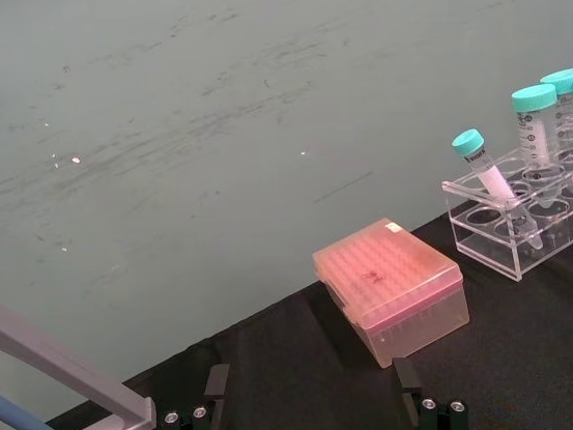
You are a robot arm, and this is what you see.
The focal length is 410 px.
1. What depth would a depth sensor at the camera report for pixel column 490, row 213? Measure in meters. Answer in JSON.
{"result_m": 0.412}
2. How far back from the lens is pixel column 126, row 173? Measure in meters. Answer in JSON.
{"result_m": 0.621}
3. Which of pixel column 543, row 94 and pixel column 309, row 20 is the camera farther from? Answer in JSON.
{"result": "pixel column 309, row 20"}
